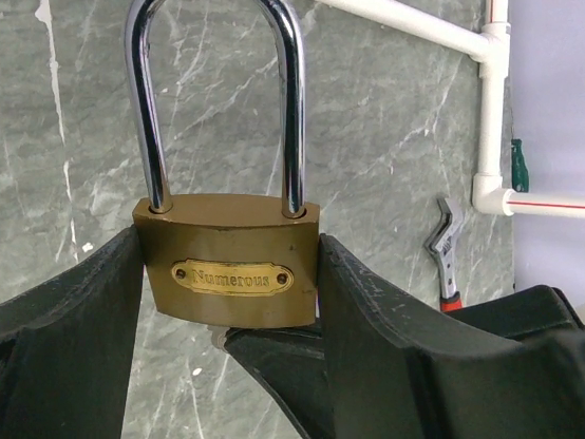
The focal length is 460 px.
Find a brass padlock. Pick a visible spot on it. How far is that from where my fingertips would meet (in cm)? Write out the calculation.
Where the fingertips would meet: at (234, 242), depth ≈ 14.9 cm
Brass padlock: at (227, 243), depth ≈ 13.4 cm
Forward = object depth - fingertip depth = 13.4 - 14.9 = -1.5 cm
Right of the fingertips ≈ -0.1 cm
Down from the fingertips ≈ -0.1 cm
Total distance = sqrt(forward^2 + right^2 + down^2) = sqrt((-1.5)^2 + (-0.1)^2 + (-0.1)^2) = 1.5 cm
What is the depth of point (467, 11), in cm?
57.0
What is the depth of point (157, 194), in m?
0.14
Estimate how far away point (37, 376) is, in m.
0.07
